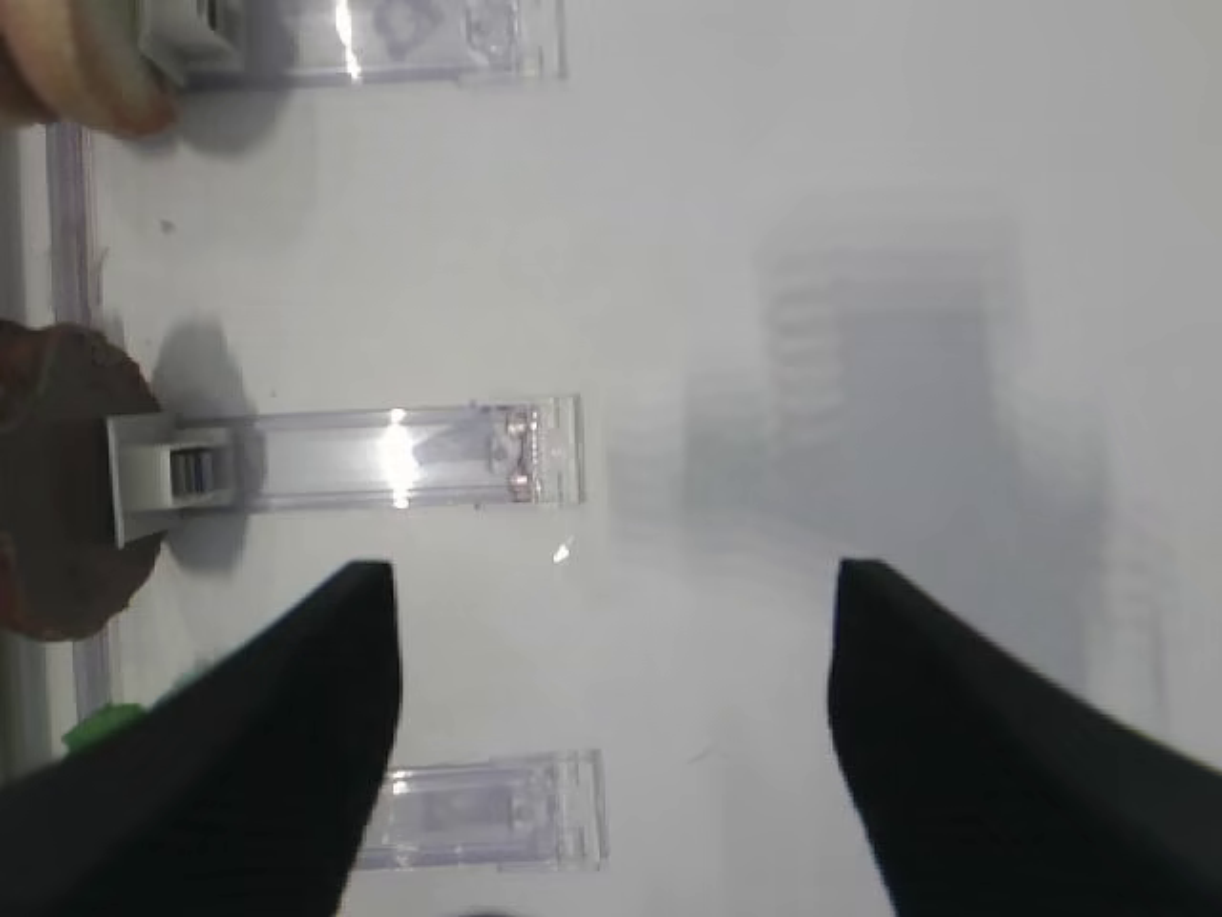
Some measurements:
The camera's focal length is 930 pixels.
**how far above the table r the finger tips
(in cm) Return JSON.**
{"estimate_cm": 20.1}

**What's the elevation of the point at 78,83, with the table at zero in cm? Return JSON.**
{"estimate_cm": 7.3}

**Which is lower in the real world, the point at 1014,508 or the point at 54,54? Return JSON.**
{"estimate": "point at 1014,508"}

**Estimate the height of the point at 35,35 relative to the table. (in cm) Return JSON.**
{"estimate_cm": 8.4}

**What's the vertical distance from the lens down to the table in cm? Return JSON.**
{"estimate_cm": 32.2}

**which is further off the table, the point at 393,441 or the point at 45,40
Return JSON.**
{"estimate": "point at 45,40"}

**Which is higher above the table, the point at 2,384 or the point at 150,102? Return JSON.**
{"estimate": "point at 2,384"}

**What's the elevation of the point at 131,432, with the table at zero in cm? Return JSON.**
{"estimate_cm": 3.9}

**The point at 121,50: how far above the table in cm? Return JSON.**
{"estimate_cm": 5.6}

